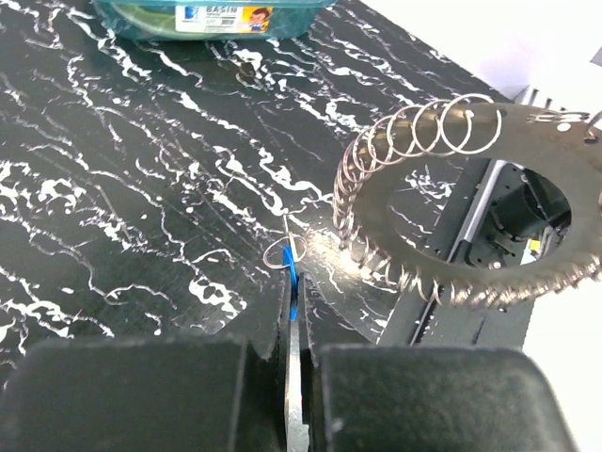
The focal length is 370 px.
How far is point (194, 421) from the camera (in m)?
0.040
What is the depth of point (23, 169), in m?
0.386
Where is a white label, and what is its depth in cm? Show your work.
Pixel: (193, 19)
Edges: (175, 19), (240, 20)
Size in pixels = sqrt((240 - 175)**2 + (20 - 19)**2) = 65 px
Actual size ~ 8.3 cm
Distance = focal length * actual size / size in pixels = 370 * 8.3 / 65 = 47.2 cm
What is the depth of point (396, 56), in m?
0.604
